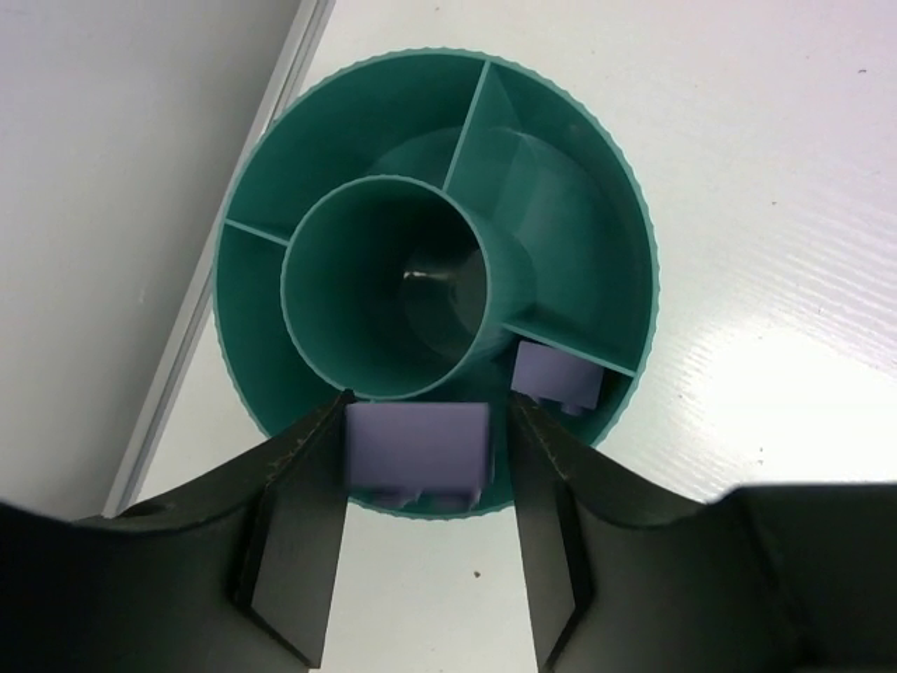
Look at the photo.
Prompt: Which way is the lilac brick located at (552,375), left or right of the gripper jaws?
Response: right

Prompt: What distance along the pointing axis separates the jaws from the lilac brick located at (552,375), in centimetres?
Response: 3.4 centimeters

